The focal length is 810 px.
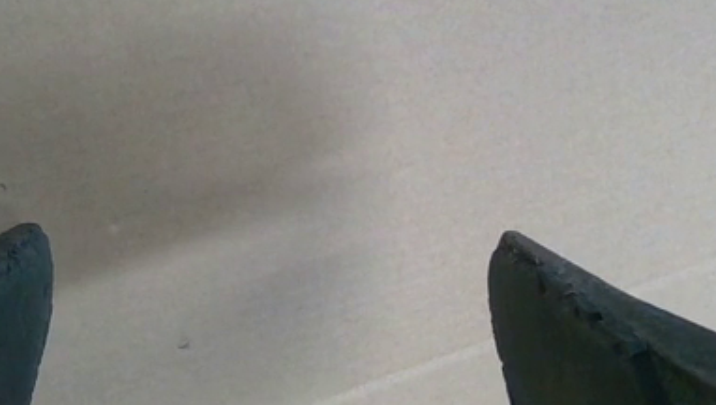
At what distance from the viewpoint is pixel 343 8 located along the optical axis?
16.9 centimetres

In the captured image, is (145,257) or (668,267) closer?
(145,257)

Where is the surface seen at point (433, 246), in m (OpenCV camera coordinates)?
(0.018, 0.011, 0.207)

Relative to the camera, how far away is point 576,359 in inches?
4.32

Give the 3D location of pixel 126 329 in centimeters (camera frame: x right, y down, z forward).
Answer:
(-5.0, 2.7, 17.4)

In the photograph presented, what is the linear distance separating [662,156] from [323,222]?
105mm

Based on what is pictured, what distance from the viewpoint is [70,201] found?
6.18 inches

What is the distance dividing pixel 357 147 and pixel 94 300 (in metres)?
0.066

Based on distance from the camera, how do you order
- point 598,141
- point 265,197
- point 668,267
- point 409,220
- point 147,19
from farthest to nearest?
point 668,267, point 598,141, point 409,220, point 265,197, point 147,19

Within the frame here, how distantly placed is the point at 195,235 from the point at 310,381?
0.177 feet

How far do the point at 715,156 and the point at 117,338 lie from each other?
17.6 centimetres

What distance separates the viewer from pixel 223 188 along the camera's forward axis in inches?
6.78

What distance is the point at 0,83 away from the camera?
0.142 metres

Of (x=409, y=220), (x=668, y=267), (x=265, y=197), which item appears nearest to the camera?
(x=265, y=197)

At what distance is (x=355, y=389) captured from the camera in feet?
0.699

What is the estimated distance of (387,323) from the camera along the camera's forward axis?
0.209m

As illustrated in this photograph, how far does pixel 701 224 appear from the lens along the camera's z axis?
25.5 centimetres

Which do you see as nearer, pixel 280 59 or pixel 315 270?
pixel 280 59

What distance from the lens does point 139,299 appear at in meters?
0.173

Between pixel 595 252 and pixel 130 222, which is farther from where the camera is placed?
pixel 595 252

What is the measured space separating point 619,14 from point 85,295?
14.5 centimetres

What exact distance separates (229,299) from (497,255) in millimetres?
66

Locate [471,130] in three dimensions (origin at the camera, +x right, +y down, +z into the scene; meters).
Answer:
(0.027, -0.018, 0.198)
